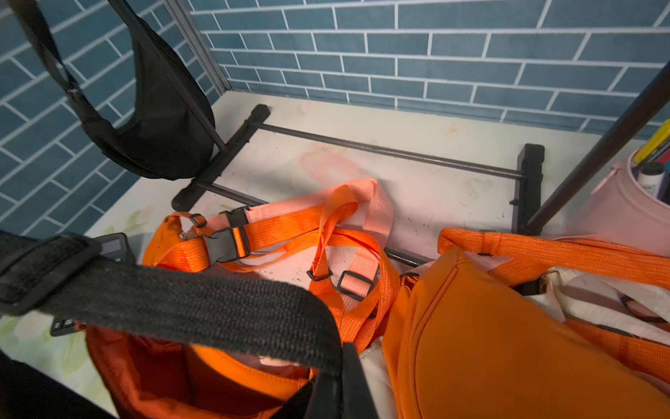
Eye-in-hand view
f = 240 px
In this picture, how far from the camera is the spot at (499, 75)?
43.3 cm

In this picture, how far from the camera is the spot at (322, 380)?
7.3 cm

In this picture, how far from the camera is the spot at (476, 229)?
35.5 cm

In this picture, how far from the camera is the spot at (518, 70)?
41.4 cm

